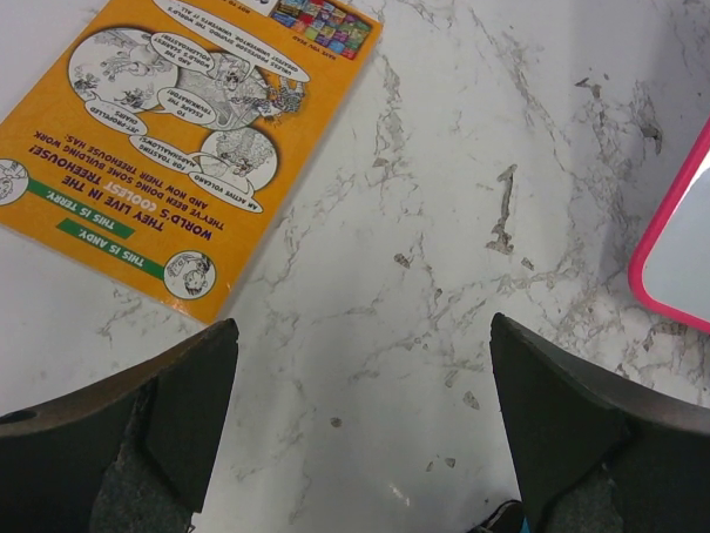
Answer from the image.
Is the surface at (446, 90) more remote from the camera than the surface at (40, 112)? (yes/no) yes
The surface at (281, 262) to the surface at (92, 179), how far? 96 mm
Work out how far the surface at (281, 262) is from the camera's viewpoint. 246 mm
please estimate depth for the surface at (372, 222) 263 mm
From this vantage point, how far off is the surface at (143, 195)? 218 mm
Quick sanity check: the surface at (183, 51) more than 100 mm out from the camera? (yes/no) yes
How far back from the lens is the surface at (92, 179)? 216 mm
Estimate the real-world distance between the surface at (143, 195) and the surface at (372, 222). 118 mm
